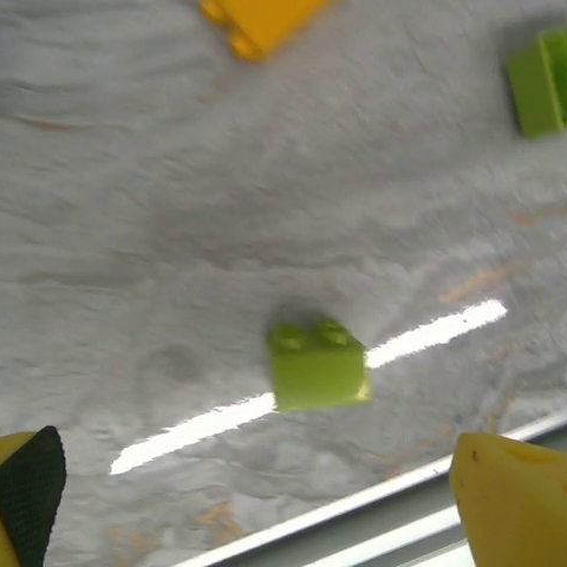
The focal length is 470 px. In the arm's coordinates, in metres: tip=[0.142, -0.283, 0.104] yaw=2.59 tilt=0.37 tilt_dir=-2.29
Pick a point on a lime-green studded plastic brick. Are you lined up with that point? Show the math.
Lime-green studded plastic brick: pixel (318, 360)
Going straight down, the gripper lands at: (239, 355)
Error right in the image ≈ 0.024 m
Error up in the image ≈ 0.005 m
Image right, in the arm's axes = (cos(yaw), sin(yaw)) = (cos(2.59), sin(2.59)) = (-0.852, 0.524)
Image up, in the arm's axes = (-sin(yaw), cos(yaw)) = (-0.524, -0.852)
Move = error right * image right + error up * image up = 0.024 * (-0.852, 0.524) + 0.005 * (-0.524, -0.852) = (-0.023, 0.008) m
Target = tip + move = (0.142, -0.283) + (-0.023, 0.008) = (0.119, -0.275) m
Distance to move = sqrt((-0.023)^2 + 0.008^2) = 0.024 m
Lined up (within 0.02 m)? 0.024 >= 0.02, so no
